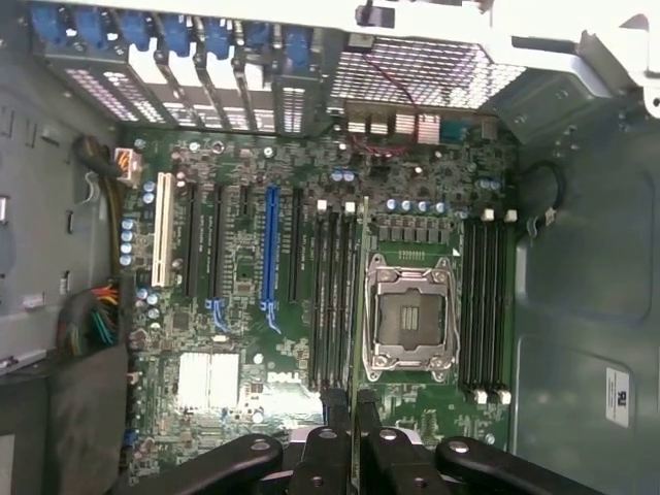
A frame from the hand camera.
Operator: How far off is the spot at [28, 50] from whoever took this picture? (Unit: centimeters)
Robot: The camera is 21 cm from the spot at [28, 50].
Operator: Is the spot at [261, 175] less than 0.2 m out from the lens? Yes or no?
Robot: No.
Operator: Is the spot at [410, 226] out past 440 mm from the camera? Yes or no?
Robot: No.
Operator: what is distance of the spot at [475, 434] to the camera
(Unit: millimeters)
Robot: 338 mm from the camera.
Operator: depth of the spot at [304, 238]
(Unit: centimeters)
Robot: The spot at [304, 238] sits about 33 cm away.
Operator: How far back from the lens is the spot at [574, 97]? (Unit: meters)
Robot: I'd estimate 0.23 m.
